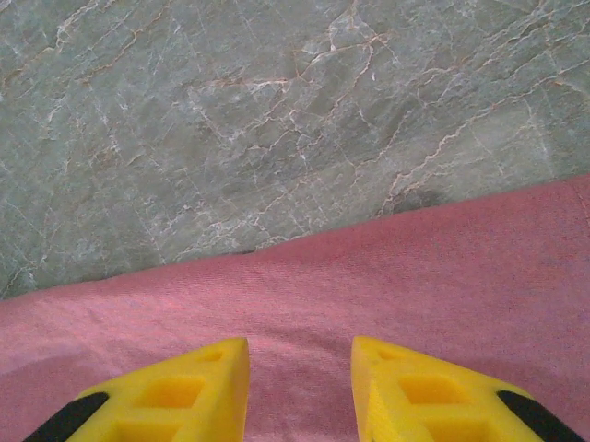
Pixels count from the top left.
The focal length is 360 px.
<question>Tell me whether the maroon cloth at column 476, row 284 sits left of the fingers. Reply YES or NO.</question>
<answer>NO</answer>
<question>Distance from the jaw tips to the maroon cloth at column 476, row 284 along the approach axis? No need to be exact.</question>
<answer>The maroon cloth at column 476, row 284 is 3 centimetres ahead.</answer>
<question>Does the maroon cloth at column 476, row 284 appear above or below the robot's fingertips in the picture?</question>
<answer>The maroon cloth at column 476, row 284 appears above the robot's fingertips in the picture.</answer>
